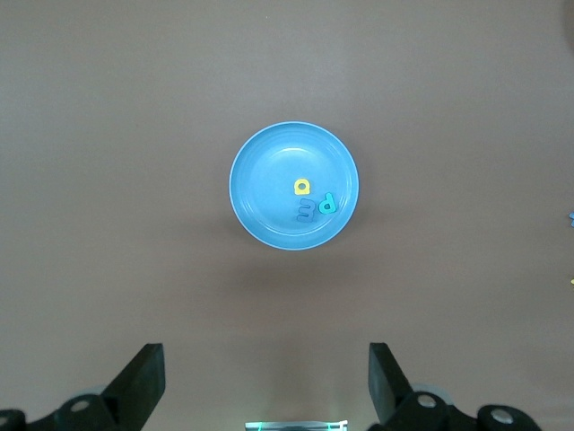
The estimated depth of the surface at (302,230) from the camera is 22.0 inches.
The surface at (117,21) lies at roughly 19.7 inches from the camera.
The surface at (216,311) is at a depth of 23.7 inches.
